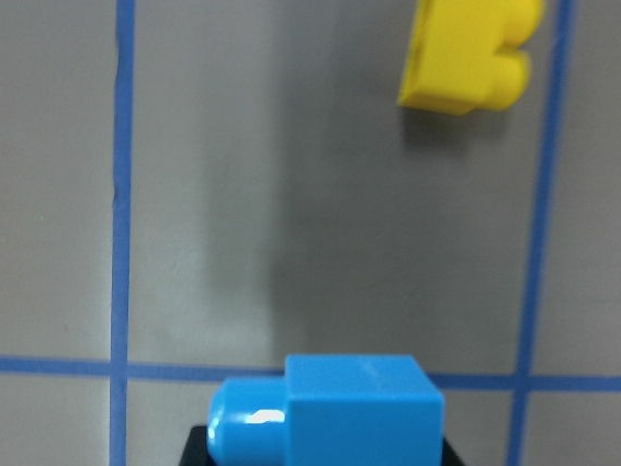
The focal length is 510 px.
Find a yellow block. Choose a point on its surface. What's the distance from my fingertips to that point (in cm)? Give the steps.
Where the fingertips would meet: at (321, 447), depth ≈ 16.0 cm
Yellow block: at (465, 66), depth ≈ 25.0 cm
Ahead = object depth - fingertip depth = 25.0 - 16.0 = 9.0 cm
Right of the fingertips ≈ 7.8 cm
Down from the fingertips ≈ -15.5 cm
Distance = √(ahead² + right² + down²) = √(9.0² + 7.8² + (-15.5)²) = 19.5 cm
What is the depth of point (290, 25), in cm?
27.6
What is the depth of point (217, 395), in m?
0.138
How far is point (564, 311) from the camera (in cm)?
29.6
